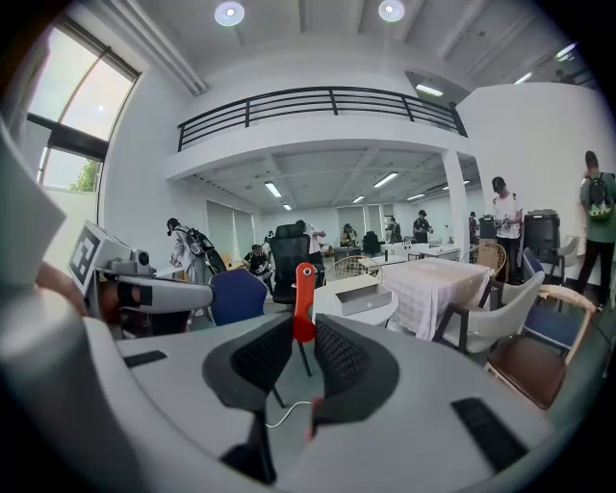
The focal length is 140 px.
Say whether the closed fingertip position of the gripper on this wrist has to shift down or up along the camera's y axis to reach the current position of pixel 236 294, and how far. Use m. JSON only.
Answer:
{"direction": "down", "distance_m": 0.306}

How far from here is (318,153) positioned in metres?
2.680

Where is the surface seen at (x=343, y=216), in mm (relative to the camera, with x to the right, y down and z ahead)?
(1373, -1003, 5273)

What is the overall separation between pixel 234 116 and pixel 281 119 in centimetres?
92.0

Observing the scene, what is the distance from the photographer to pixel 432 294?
0.620 m

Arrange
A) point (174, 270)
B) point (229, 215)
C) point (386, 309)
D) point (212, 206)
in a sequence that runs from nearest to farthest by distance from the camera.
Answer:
point (386, 309)
point (174, 270)
point (212, 206)
point (229, 215)

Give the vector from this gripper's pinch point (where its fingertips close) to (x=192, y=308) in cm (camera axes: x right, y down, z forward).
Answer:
(-10.3, 1.0, 0.5)

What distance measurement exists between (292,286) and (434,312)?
4.277 ft

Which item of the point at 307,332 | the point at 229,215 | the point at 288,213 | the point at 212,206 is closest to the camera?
the point at 307,332

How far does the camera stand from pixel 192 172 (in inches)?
81.54

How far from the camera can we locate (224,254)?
3.786m

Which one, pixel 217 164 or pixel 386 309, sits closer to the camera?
pixel 386 309

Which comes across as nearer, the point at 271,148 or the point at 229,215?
the point at 271,148

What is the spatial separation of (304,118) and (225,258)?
3617mm

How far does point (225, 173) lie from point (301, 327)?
3.807m

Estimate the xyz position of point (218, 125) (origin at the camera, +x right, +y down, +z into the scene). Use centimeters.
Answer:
(-165.8, -220.6, 202.9)

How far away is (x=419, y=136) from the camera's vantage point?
1780mm

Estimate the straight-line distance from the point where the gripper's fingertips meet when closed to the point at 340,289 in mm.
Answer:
612

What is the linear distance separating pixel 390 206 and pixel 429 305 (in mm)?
5539

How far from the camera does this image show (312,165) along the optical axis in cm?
315.3

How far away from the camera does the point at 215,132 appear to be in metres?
2.053

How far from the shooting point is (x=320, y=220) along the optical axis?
5324 mm

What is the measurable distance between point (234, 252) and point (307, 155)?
3.847 m

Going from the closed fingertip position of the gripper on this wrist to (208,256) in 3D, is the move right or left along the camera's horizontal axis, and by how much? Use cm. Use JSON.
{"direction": "left", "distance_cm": 139.3}

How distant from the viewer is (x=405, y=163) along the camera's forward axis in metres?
3.055

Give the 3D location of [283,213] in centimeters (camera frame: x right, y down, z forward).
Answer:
(-86.1, -112.1, 536.1)

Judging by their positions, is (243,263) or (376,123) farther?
(243,263)
